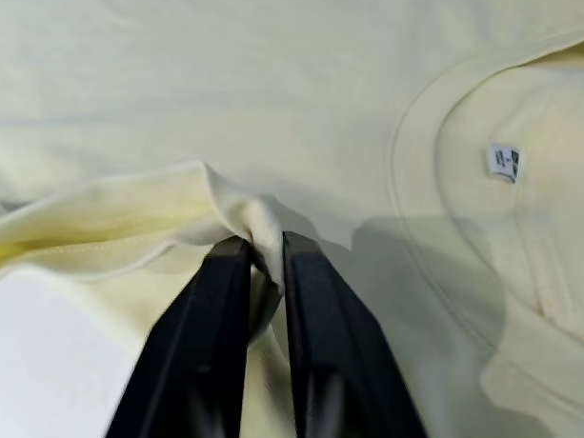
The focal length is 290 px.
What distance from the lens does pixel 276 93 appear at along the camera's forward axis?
0.545 feet

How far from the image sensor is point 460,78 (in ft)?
0.499

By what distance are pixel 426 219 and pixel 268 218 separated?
2.67 inches

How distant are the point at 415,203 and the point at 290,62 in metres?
0.116

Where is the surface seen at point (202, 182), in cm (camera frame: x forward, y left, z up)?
(10.0, 3.1, 1.3)

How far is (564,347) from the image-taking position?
0.299 feet

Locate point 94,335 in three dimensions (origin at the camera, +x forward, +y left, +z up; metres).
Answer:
(0.108, 0.076, -0.045)

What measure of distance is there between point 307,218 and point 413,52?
0.392 ft

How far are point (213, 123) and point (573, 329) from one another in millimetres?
174

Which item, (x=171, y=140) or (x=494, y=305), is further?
(x=171, y=140)

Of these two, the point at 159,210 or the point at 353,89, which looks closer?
the point at 159,210

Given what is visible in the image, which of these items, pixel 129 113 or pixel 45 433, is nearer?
pixel 45 433

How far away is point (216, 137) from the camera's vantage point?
0.153m

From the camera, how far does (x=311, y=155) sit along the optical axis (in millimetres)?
142

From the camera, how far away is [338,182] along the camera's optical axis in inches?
5.25

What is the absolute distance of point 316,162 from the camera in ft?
0.459

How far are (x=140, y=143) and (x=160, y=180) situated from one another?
7.3 centimetres

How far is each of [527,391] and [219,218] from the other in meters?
0.112

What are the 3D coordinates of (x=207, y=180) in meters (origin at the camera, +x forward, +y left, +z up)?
(0.099, 0.029, 0.013)

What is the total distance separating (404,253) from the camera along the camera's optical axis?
11.3 cm

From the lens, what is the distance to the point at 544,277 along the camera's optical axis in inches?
4.03
